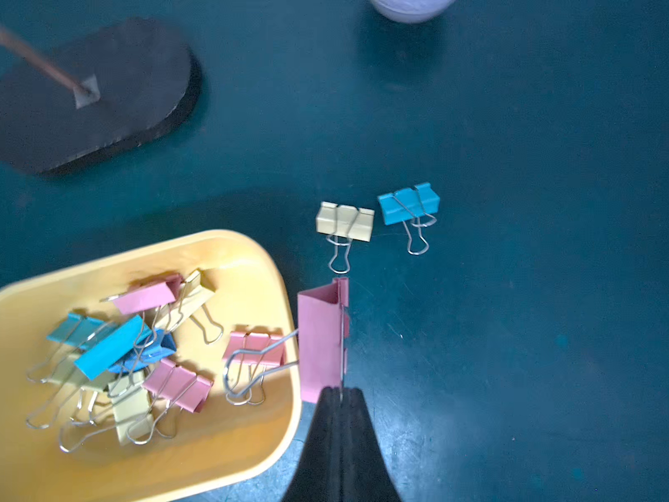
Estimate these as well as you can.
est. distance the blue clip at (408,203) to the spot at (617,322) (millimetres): 217
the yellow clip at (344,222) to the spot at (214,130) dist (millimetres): 174
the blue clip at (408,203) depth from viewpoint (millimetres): 269
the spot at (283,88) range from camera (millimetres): 304
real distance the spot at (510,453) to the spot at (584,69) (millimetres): 365
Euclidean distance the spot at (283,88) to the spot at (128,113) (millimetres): 163
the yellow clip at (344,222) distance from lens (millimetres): 266
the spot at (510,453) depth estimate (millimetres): 253
